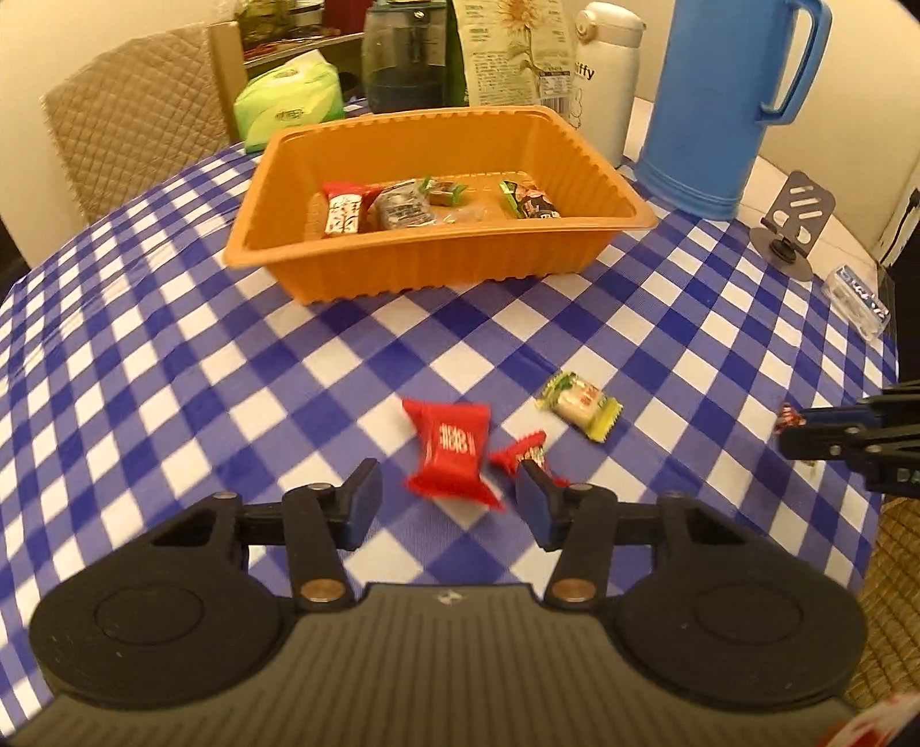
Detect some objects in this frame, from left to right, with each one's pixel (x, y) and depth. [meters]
- orange plastic basket: [278, 226], 0.286 m
- green tissue pack: [306, 90], 0.410 m
- red candy packet: [349, 203], 0.297 m
- clear plastic snack packet: [401, 204], 0.318 m
- glass kettle: [403, 50], 0.389 m
- red candy packet: [453, 438], 0.196 m
- clear plastic snack packet: [472, 213], 0.326 m
- sunflower seed bag: [515, 52], 0.394 m
- red candy packet: [530, 446], 0.208 m
- white bottle: [609, 35], 0.296 m
- blue plastic pitcher: [724, 63], 0.250 m

